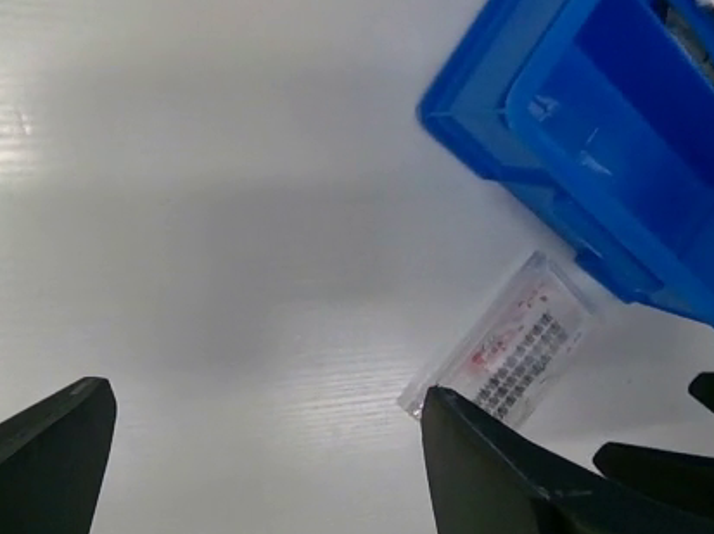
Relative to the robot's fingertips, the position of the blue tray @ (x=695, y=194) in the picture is higher.
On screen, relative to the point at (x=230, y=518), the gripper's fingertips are higher.
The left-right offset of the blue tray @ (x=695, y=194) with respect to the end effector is 24.5 centimetres right.
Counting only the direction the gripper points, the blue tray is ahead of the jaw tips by 23.2 centimetres.
